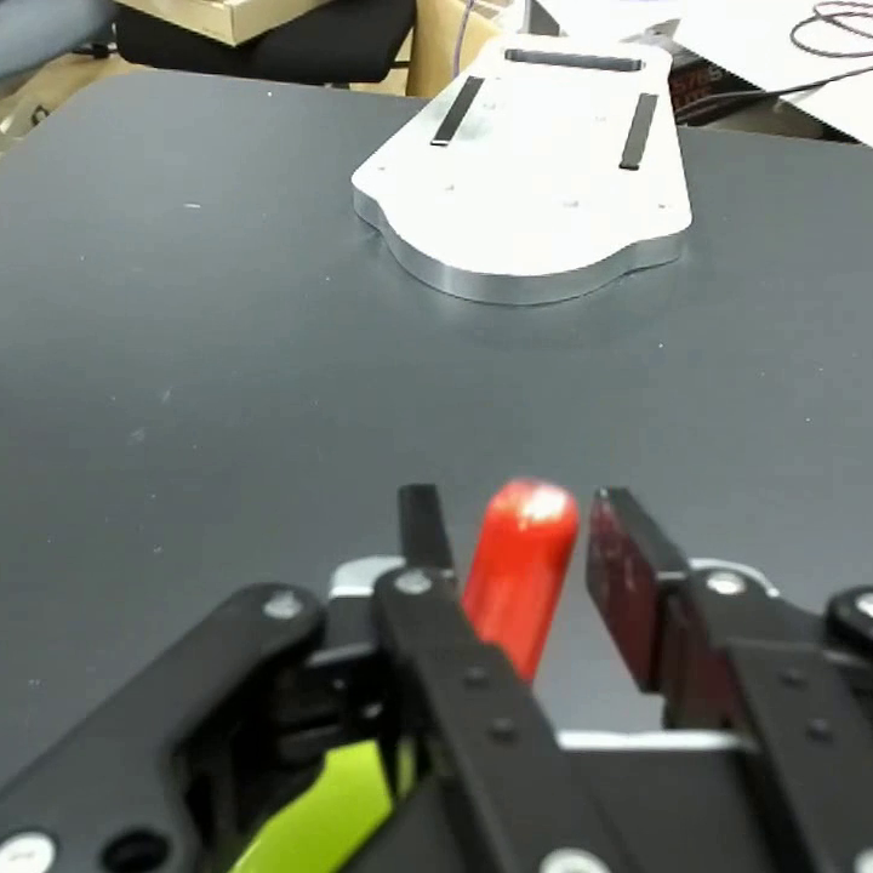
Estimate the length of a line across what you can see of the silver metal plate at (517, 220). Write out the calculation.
Actual size ≈ 19.3 cm
Edges: (354, 193), (678, 148)
Size in the image = √((678 - 354)² + (193 - 148)²) = 327 px
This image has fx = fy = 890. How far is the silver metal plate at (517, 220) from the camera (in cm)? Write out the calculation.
Depth = focal length · actual size / size in the image = 890 · 19.3 / 327 = 52.5 cm
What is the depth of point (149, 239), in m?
0.521
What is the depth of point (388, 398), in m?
0.418
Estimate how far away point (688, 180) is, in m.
0.537
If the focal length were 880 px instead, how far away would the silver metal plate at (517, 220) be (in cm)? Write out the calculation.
Depth = focal length · actual size / size in the image = 880 · 19.3 / 327 = 51.9 cm
